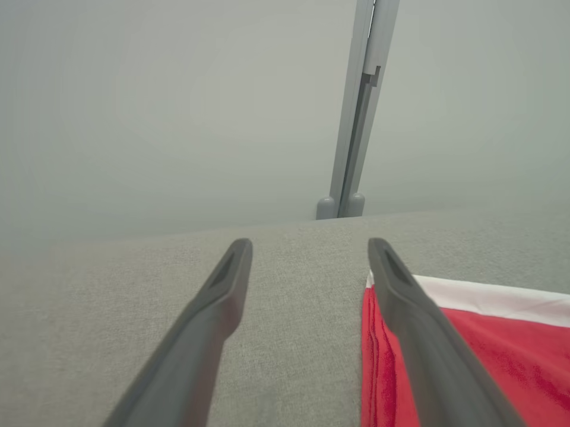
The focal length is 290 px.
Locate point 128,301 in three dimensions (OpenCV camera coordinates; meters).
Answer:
(-0.118, 0.067, 0.229)

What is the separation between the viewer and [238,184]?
58.3 centimetres

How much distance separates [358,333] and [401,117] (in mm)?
500

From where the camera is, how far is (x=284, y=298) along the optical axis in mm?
230

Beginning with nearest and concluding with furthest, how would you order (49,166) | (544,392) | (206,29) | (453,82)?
1. (544,392)
2. (206,29)
3. (49,166)
4. (453,82)

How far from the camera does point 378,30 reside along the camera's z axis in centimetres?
48.5

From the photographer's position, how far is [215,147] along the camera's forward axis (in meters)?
0.534

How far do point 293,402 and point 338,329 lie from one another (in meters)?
0.060

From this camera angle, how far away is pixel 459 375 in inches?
2.09

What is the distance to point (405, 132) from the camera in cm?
59.2

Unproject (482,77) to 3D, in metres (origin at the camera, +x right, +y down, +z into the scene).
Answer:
(0.394, -0.274, 0.549)

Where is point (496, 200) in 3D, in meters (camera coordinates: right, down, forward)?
(0.577, -0.036, 0.739)

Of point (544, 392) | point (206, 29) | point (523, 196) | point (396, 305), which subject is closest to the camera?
point (396, 305)

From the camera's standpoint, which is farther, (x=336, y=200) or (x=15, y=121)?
(x=336, y=200)

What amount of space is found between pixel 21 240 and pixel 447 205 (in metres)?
0.922

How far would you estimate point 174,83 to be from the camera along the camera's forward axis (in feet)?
1.540

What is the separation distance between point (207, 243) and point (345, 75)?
0.389 meters

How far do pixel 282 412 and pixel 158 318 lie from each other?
0.112 meters

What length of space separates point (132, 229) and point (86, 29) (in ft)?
1.086

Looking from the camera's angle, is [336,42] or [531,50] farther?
[531,50]

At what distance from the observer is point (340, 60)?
0.494m

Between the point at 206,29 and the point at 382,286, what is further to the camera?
the point at 206,29

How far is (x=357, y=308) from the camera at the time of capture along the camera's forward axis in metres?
0.219
